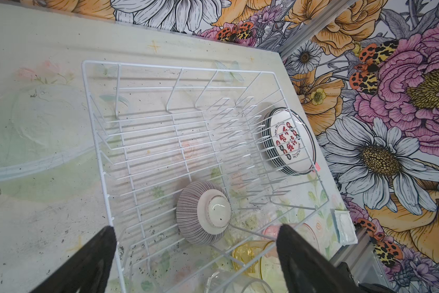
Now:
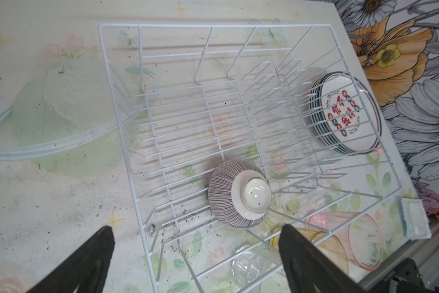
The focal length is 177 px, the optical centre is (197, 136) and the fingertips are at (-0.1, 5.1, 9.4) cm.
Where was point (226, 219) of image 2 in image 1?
[192, 236]
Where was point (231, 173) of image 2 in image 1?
[196, 192]
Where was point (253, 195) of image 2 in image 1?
[216, 212]
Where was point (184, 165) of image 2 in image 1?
[154, 187]
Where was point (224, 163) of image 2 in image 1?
[191, 184]
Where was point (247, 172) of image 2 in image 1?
[211, 191]
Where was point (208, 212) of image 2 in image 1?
[175, 231]
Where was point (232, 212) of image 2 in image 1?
[197, 229]
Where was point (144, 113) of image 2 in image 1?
[118, 137]
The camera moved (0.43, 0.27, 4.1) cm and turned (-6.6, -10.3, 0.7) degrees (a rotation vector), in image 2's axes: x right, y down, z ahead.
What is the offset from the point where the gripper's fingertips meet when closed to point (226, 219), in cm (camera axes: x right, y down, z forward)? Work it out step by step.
Same point in image 1: (192, 236)
Lens distortion: small
Corrected for the turn = (192, 236) rotated by (6.6, 10.3, -0.7) degrees = (225, 211)
Parallax in y = 211 - 219 = -8 px, too small to triangulate
Depth: about 27.4 cm
Right of the camera: about 4.5 cm
Down from the camera: about 12.1 cm
From the fingertips = (right, down, depth) - fingertips = (4.5, 12.1, 27.4) - (-0.1, 5.1, 9.4) = (4.6, 7.0, 18.0) cm
Between the fingers? no
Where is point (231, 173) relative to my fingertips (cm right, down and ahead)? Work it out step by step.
Same point in image 1: (196, 192)
Lens distortion: small
Corrected for the turn = (196, 192) rotated by (6.6, 10.3, -0.7) degrees = (228, 171)
Parallax in x = 228 - 231 = -3 px, too small to triangulate
Depth: about 28.1 cm
Right of the camera: about 5.3 cm
Down from the camera: about 5.5 cm
From the fingertips = (right, down, depth) - fingertips = (5.3, 5.5, 28.1) - (-0.1, 5.1, 9.4) = (5.4, 0.4, 18.7) cm
Between the fingers? no
